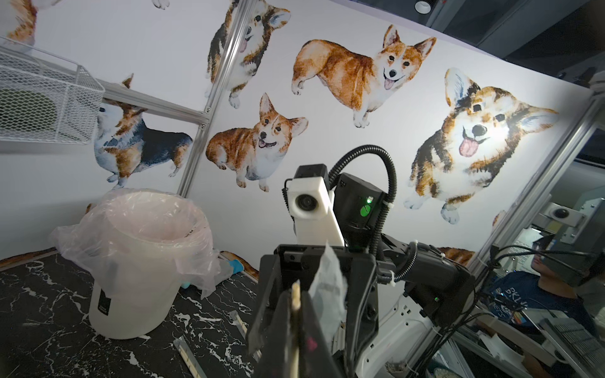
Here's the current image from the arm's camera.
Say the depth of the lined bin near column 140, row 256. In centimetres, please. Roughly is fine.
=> 36 centimetres
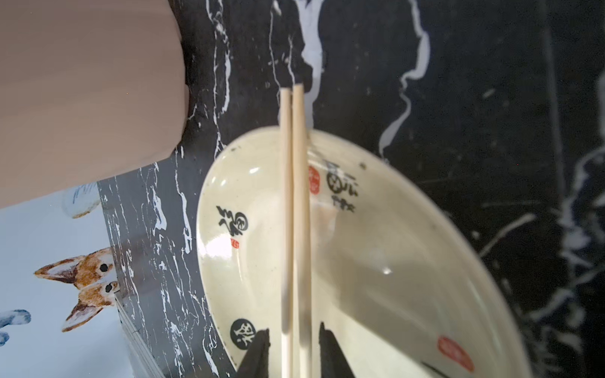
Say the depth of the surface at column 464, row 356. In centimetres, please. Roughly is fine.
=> 7 centimetres
